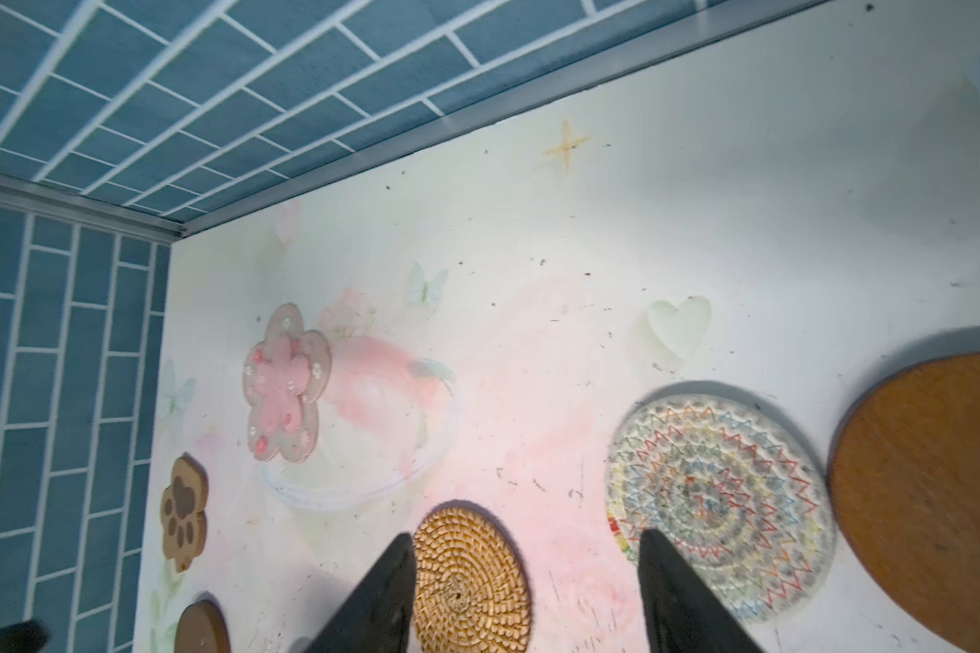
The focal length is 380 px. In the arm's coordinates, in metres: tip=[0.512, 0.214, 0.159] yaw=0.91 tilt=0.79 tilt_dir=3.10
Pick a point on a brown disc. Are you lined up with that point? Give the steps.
Brown disc: pixel (940, 469)
Where the gripper would land if lowered straight down: (643, 464)
Offset right in the image ≈ 0.119 m
Offset up in the image ≈ 0.009 m
Image right, in the arm's axes = (cos(yaw), sin(yaw)) = (cos(0.91), sin(0.91)) = (0.614, 0.790)
Image up, in the arm's axes = (-sin(yaw), cos(yaw)) = (-0.790, 0.614)
Move = offset right · image right + offset up · image up = 0.119 · (0.614, 0.790) + 0.009 · (-0.790, 0.614) = (0.066, 0.100) m
New position = tip + move = (0.512, 0.214) + (0.066, 0.100) = (0.578, 0.314) m
Distance to move = √(0.066² + 0.100²) = 0.120 m
Lined up (within 0.02 m)? 0.120 ≥ 0.02, so no
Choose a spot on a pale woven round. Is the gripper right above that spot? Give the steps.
Pale woven round: pixel (712, 478)
Where the gripper would land if lowered straight down: (643, 464)
Offset right in the image ≈ 0.034 m
Offset up in the image ≈ -0.004 m
Image right, in the arm's axes = (cos(yaw), sin(yaw)) = (cos(0.91), sin(0.91)) = (0.614, 0.790)
Image up, in the arm's axes = (-sin(yaw), cos(yaw)) = (-0.790, 0.614)
Move = offset right · image right + offset up · image up = 0.034 · (0.614, 0.790) + (-0.004) · (-0.790, 0.614) = (0.024, 0.024) m
New position = tip + move = (0.512, 0.214) + (0.024, 0.024) = (0.536, 0.238) m
Distance to move = √(0.024² + 0.024²) = 0.034 m
Lined up (within 0.02 m)? 0.034 ≥ 0.02, so no
